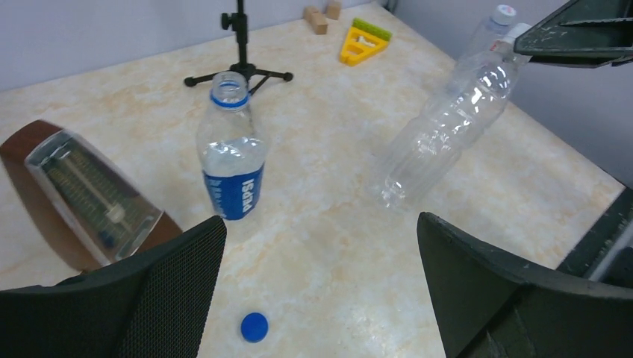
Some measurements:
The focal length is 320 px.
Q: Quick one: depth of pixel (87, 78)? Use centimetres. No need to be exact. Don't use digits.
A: fifty-four centimetres
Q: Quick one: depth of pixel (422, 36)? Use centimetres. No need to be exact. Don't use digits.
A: eighty centimetres
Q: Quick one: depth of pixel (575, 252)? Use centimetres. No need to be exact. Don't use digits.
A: fifty centimetres
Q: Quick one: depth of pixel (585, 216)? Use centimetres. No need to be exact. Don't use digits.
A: fifty-four centimetres
